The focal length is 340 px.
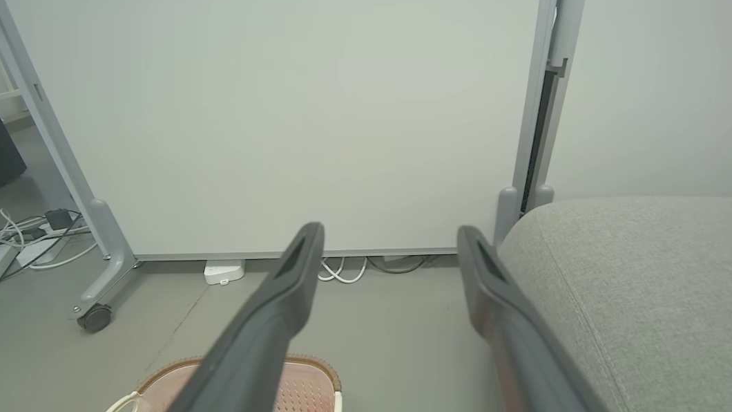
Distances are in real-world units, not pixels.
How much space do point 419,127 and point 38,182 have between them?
1819mm

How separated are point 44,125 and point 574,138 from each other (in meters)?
1.084

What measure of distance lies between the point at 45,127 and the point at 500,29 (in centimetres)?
91.7

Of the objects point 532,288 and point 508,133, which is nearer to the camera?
point 532,288

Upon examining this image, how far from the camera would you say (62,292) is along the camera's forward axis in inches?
35.28

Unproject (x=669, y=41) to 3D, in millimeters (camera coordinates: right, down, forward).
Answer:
(535, -294, 541)

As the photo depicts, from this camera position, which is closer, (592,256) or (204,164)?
(592,256)

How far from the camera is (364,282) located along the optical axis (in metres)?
0.841

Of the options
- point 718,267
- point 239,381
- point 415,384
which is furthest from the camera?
point 415,384

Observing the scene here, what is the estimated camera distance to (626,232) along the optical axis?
1.158 feet

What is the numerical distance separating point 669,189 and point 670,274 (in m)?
0.561

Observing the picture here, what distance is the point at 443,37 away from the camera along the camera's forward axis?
1.914 feet

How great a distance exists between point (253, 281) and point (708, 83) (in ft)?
3.510

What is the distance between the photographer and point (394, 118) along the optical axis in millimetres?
661

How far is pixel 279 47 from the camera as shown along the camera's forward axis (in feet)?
2.019

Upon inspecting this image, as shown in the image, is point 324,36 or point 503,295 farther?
point 324,36

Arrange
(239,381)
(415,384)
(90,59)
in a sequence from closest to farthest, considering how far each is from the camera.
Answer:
(239,381) < (415,384) < (90,59)

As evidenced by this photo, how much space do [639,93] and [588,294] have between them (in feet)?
1.692

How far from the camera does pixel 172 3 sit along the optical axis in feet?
1.951

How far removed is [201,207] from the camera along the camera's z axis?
79.7 cm

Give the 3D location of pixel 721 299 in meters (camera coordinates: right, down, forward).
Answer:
(0.301, 0.079, 0.248)

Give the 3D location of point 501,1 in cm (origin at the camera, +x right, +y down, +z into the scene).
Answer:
(22.4, -34.2, 54.7)

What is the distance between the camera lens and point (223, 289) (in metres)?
0.862
